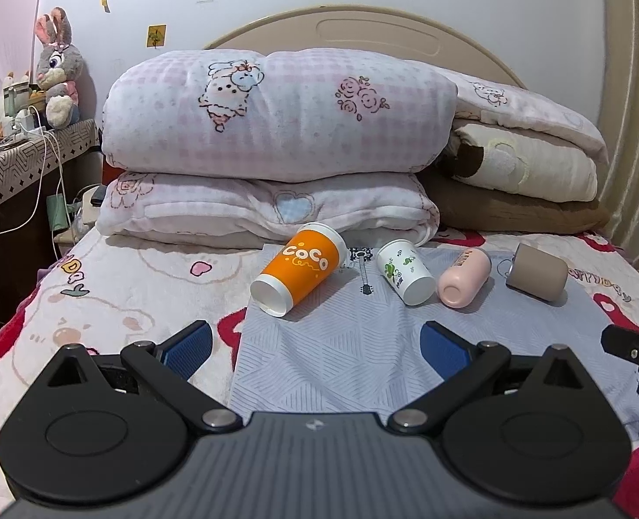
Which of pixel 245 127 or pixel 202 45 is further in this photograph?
pixel 202 45

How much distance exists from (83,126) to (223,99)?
91.6cm

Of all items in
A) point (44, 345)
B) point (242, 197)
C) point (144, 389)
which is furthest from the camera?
point (242, 197)

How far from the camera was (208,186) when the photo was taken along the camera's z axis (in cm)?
49.4

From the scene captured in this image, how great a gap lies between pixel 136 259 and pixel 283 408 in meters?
0.37

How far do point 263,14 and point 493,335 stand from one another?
1063mm

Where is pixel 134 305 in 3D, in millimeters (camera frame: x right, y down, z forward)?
(-262, 67, 406)

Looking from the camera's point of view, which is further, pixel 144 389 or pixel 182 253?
pixel 182 253

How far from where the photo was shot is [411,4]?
0.77m

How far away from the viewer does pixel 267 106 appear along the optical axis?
17.44 inches

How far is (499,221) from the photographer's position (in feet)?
2.21

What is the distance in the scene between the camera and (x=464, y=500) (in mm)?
38

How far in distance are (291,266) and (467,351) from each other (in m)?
0.32

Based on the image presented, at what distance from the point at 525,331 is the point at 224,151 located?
51.8 centimetres

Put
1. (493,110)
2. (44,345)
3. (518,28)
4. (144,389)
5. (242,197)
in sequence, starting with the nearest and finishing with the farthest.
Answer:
(144,389) → (44,345) → (242,197) → (493,110) → (518,28)

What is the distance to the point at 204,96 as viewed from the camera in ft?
1.40

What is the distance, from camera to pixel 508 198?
66.3 cm

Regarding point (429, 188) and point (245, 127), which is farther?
point (429, 188)

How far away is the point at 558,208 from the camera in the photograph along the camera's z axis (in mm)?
674

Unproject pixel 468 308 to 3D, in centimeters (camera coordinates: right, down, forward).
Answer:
(21.8, 7.3, 43.7)

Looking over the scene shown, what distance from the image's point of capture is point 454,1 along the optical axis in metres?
0.75

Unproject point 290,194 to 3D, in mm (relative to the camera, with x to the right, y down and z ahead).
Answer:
(-49, -109, 539)

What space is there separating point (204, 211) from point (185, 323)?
0.605ft
